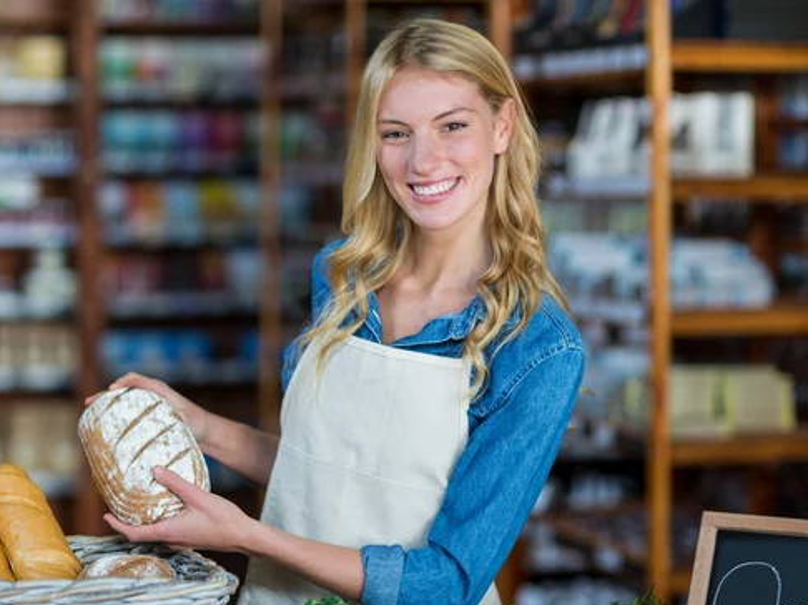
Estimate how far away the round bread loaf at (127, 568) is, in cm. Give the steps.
Edges: (80, 572), (175, 574)
Actual size: about 11.3 cm
Apparent size = sqrt((175 - 80)^2 + (574 - 572)^2) = 95 px
Focal length: about 1410 px
Distance from the camera = focal length * actual size / apparent size = 1410 * 11.3 / 95 = 167.7 cm
